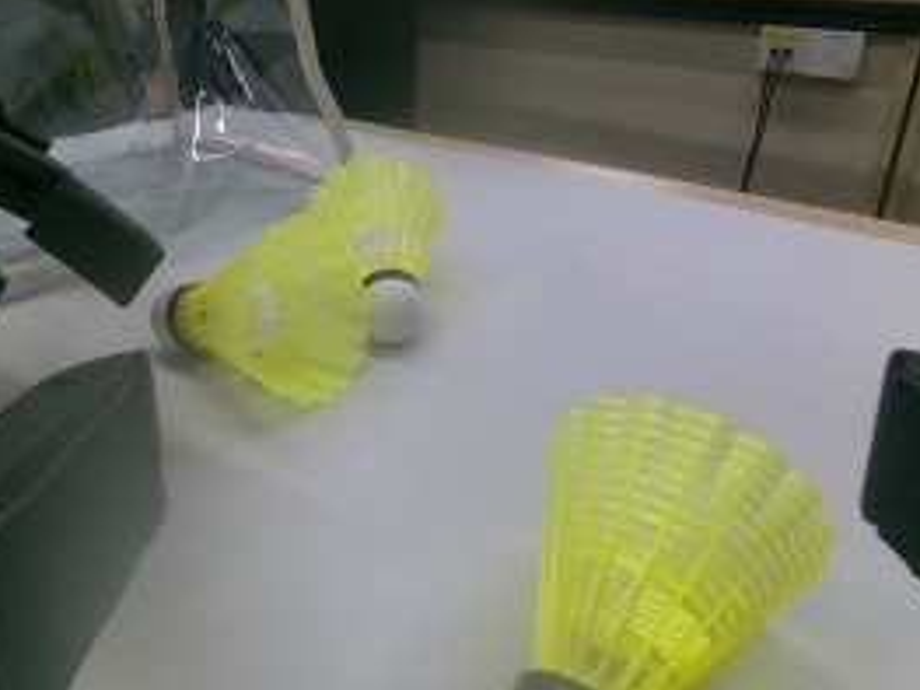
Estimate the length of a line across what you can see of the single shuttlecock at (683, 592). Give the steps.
Physical size ≈ 4.6 cm
Endpoints: (541, 566), (775, 610)
Size in the image = √((775 - 541)² + (610 - 566)²) = 238 px
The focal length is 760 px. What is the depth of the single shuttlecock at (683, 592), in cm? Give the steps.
Distance from the camera = focal length × physical size / size in the image = 760 × 4.6 / 238 = 14.7 cm
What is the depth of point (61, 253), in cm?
23.7
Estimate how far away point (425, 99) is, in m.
1.80
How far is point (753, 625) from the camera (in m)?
0.15
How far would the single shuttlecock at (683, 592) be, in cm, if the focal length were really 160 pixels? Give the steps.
Distance from the camera = focal length × physical size / size in the image = 160 × 4.6 / 238 = 3.1 cm
